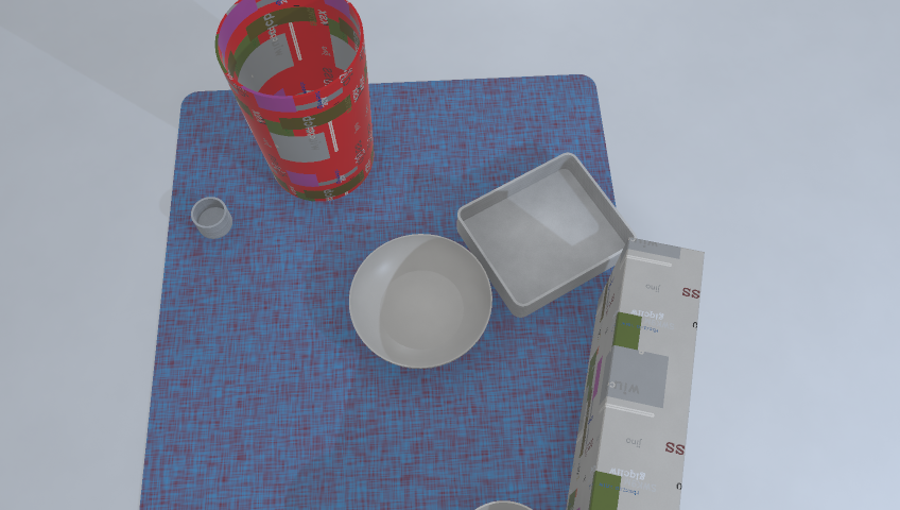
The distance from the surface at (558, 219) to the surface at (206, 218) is 0.322 meters.
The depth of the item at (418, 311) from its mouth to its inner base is 0.025 meters.
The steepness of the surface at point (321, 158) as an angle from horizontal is 88 deg.
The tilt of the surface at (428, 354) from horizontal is 32 deg.
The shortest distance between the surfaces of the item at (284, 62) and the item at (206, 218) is 0.052 meters.
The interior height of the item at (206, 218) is 0.016 meters.
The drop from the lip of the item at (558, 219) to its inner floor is 0.025 meters.
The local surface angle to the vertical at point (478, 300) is 50 deg.
